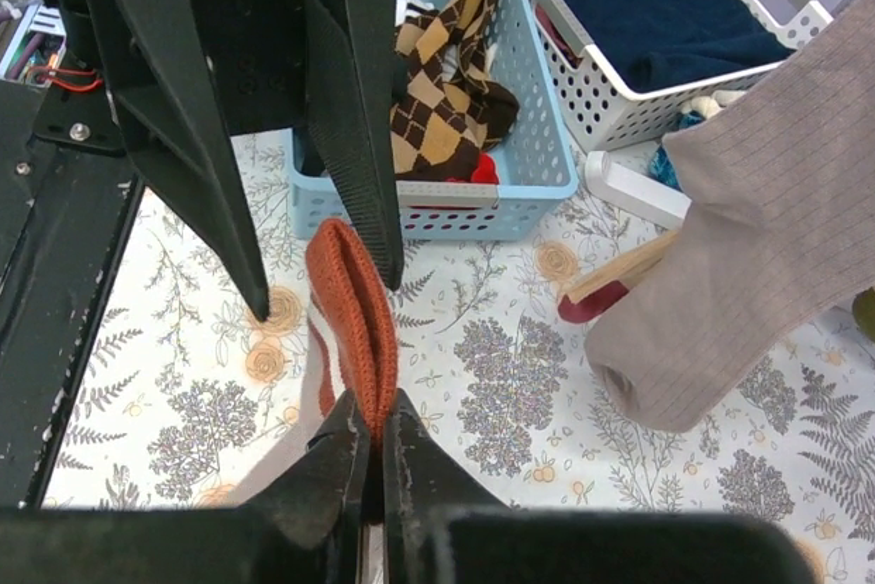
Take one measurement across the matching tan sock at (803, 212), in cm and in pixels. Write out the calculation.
Actual size ≈ 7.9 cm
Edges: (725, 109), (861, 289)
Size in pixels = √((861 − 725)² + (289 − 109)²) = 226 px
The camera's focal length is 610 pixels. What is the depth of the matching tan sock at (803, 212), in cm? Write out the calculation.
Distance = focal length × actual size / size in pixels = 610 × 7.9 / 226 = 21.3 cm
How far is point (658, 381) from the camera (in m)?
0.300
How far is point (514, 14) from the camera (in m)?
0.524
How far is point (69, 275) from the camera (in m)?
0.426
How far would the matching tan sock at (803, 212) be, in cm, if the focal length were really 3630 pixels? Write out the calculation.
Distance = focal length × actual size / size in pixels = 3630 × 7.9 / 226 = 126.9 cm
